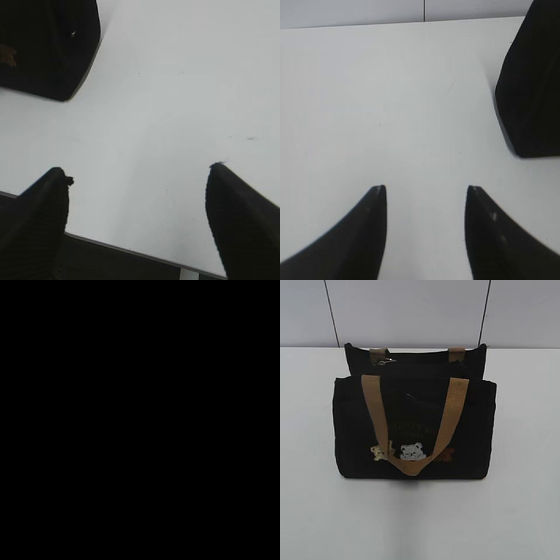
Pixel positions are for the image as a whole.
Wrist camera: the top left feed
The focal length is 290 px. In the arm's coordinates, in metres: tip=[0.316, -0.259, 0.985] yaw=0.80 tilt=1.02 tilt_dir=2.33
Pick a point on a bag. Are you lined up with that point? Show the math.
Bag: at (42, 47)
Spot straight below the gripper: (123, 270)
Error right in the picture: about -0.106 m
Error up in the picture: about 0.240 m
Picture right, in the arm's axes = (cos(yaw), sin(yaw)) = (cos(0.80), sin(0.80)) = (0.697, 0.717)
Picture up, in the arm's axes = (-sin(yaw), cos(yaw)) = (-0.717, 0.697)
Move = error right * picture right + error up * picture up = -0.106 * (0.697, 0.717) + 0.240 * (-0.717, 0.697) = (-0.246, 0.091) m
New position = tip + move = (0.316, -0.259) + (-0.246, 0.091) = (0.070, -0.168) m
Length of the move = sqrt((-0.246)^2 + 0.091^2) = 0.262 m
Lined up (within 0.02 m)? 0.262 >= 0.02, so no
